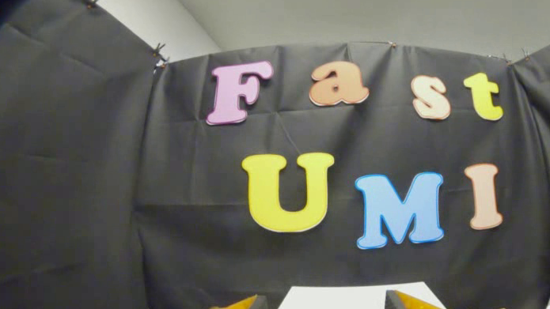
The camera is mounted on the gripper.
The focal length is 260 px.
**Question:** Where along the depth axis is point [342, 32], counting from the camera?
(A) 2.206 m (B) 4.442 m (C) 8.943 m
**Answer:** A

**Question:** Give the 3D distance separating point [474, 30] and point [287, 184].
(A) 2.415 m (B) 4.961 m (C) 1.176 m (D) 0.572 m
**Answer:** A

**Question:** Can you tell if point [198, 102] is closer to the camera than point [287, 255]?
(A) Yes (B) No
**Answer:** B

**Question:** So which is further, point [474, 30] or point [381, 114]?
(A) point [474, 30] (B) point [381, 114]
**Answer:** A

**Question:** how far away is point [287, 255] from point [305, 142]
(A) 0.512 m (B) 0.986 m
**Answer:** A

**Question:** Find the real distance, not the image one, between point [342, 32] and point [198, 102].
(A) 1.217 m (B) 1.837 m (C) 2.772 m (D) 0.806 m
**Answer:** B

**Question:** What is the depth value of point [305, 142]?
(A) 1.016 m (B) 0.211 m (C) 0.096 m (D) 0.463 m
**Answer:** A

